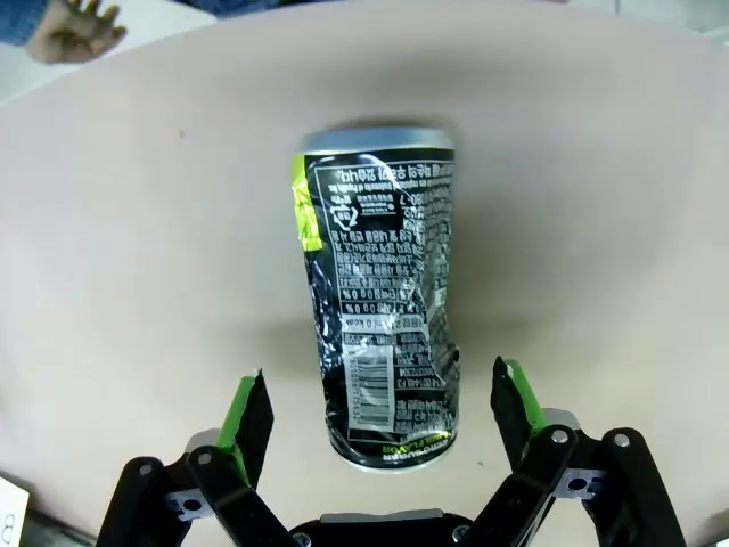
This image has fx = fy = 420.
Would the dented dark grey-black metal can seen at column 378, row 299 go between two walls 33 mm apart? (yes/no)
No.
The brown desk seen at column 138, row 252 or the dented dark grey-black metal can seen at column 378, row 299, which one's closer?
The dented dark grey-black metal can.
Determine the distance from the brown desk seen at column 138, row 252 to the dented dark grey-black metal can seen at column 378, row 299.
Approx. 12.2 cm.
